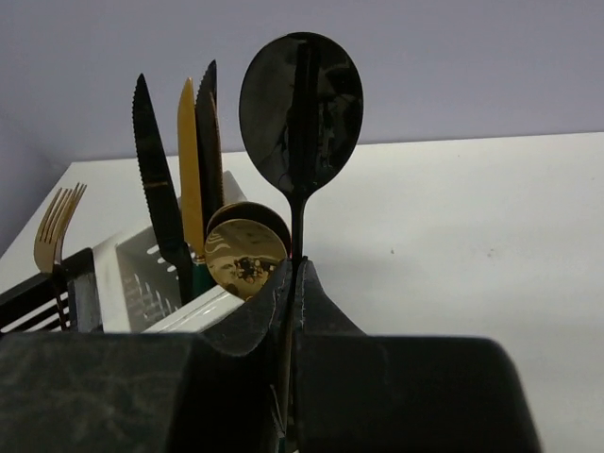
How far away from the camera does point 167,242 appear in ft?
0.80

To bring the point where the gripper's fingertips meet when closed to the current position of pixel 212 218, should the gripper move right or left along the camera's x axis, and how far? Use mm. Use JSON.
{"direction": "left", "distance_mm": 39}

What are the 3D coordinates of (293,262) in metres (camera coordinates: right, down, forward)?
(-0.006, 0.014, 0.141)

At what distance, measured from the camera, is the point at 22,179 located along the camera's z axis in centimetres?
54.4

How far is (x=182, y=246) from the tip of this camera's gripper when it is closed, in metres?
0.13

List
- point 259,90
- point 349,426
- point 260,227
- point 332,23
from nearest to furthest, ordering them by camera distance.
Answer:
1. point 349,426
2. point 259,90
3. point 260,227
4. point 332,23

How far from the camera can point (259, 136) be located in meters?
0.12

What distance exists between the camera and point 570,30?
0.30m

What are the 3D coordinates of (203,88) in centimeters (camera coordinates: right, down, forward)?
(-6.4, -8.2, 22.1)

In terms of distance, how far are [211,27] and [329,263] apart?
9.90 inches

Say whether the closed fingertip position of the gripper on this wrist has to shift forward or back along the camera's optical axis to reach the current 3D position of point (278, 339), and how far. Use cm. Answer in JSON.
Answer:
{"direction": "back", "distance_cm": 7.1}

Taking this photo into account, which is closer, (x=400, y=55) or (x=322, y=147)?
(x=322, y=147)

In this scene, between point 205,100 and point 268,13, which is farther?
point 268,13

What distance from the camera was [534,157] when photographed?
1.188ft

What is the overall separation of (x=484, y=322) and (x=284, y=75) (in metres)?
0.25

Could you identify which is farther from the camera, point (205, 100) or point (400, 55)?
point (400, 55)

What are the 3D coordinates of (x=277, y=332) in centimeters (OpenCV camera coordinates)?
(-0.7, 2.3, 8.0)

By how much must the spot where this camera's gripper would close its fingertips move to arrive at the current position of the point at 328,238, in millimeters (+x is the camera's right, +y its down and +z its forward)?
(24, -5, 213)

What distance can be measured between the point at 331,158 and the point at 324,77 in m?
0.03

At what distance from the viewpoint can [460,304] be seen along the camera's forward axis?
0.967 ft

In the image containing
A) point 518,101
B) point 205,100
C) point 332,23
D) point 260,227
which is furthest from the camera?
point 518,101

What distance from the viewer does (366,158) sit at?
415 millimetres

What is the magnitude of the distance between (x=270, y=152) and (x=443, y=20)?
268 millimetres

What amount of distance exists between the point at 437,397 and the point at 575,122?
43.0 centimetres

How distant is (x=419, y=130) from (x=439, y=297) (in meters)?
0.19

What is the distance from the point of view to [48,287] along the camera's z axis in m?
0.24

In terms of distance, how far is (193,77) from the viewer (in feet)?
1.31
